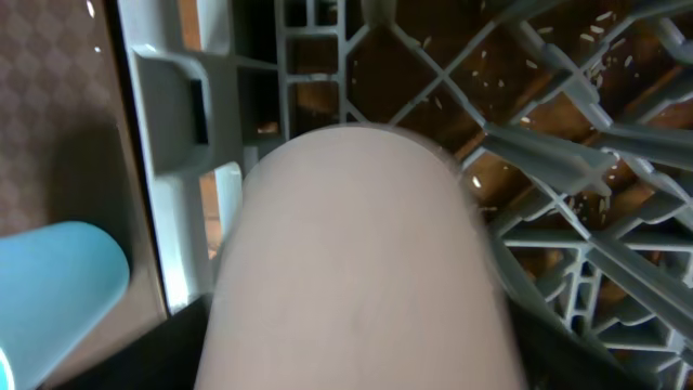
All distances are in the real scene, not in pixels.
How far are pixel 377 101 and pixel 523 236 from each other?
0.097 m

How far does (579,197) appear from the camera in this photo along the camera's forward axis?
0.170 meters

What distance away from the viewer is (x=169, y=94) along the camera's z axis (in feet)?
0.300

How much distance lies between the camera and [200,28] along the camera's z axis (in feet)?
0.330

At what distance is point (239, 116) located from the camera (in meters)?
0.124

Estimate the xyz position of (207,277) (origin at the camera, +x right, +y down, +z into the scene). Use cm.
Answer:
(-4.1, 2.5, 10.5)

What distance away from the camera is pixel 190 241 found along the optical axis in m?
0.096

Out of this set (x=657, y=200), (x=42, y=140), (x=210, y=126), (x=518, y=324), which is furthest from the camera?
(x=42, y=140)

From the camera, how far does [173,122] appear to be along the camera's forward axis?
9.3 cm

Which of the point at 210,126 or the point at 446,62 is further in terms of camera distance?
the point at 446,62

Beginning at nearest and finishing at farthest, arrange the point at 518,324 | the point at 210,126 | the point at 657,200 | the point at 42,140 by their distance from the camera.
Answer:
the point at 518,324 → the point at 210,126 → the point at 657,200 → the point at 42,140

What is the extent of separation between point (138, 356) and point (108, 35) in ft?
0.553

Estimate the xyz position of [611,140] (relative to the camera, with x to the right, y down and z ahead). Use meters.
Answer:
(0.115, -0.023, 0.150)

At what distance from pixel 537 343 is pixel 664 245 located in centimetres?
13.9

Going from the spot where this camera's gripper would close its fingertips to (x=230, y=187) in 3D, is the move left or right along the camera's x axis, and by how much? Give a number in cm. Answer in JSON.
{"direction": "left", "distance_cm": 3.8}

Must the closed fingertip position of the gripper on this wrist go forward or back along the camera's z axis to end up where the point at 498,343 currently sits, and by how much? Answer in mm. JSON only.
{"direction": "back", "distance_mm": 23}

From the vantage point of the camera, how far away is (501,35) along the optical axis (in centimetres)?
15.4

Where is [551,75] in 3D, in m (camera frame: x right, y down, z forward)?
(0.091, -0.052, 0.152)

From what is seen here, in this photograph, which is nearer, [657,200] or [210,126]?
[210,126]

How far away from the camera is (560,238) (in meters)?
0.168

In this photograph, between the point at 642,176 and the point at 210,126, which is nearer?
the point at 210,126

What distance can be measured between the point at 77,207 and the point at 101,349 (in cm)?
18.0

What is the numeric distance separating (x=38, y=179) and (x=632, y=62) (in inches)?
12.42

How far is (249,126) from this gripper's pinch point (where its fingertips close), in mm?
83

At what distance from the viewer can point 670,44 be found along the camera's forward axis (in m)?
0.141

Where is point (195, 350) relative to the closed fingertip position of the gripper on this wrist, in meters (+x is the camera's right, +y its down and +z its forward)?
(-0.032, -0.001, -0.019)

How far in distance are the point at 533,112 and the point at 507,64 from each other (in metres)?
0.025
